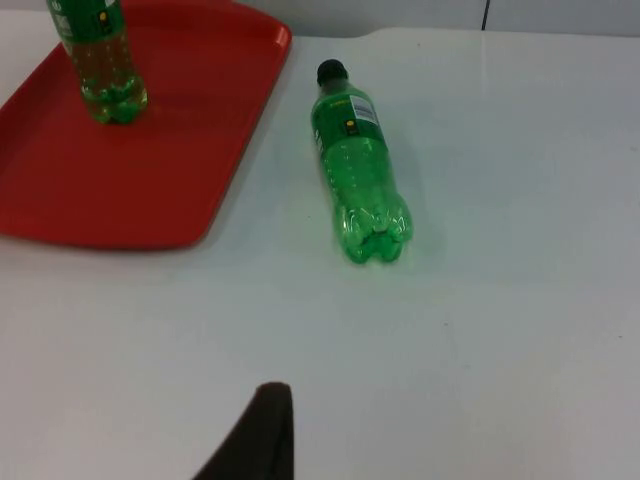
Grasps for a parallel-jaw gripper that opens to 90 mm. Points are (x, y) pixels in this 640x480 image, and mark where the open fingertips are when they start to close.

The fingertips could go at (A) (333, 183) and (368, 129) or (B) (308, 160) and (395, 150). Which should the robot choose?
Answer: B

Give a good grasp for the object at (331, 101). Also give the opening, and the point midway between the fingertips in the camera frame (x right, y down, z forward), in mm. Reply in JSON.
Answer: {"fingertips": [[311, 178], [401, 165]], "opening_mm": 78, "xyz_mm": [33, -74, 524]}

